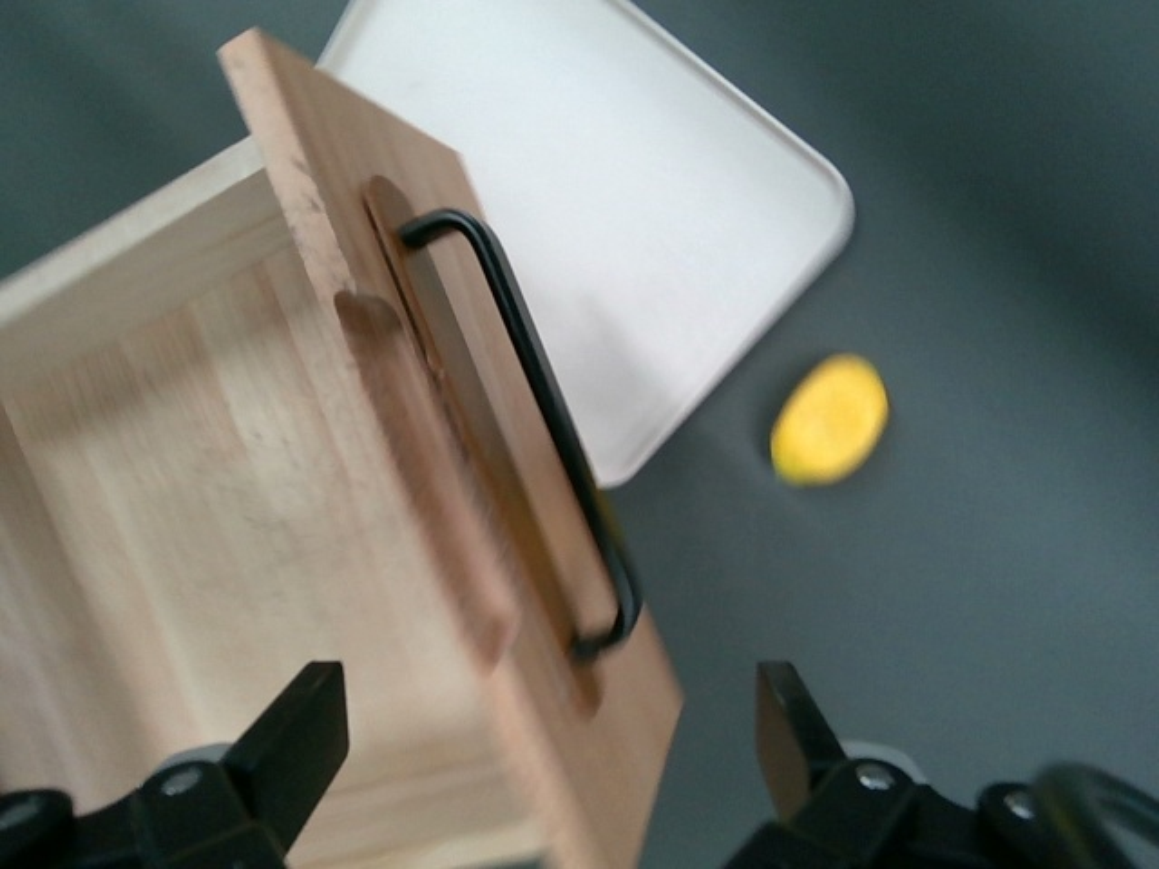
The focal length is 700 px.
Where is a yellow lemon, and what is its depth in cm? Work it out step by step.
Position in the image: (830, 424)
Edges: (780, 474), (877, 377)
Apparent size = sqrt((877 - 780)^2 + (474 - 377)^2) = 137 px
Real size ≈ 8.4 cm
Distance from the camera = focal length * real size / apparent size = 700 * 8.4 / 137 = 42.9 cm
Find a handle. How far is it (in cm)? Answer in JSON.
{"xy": [428, 227], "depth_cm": 20.4}
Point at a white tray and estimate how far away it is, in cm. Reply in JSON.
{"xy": [661, 218], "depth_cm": 47.3}
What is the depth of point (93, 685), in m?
0.37
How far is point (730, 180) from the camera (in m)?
0.46
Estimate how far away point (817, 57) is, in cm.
43.2
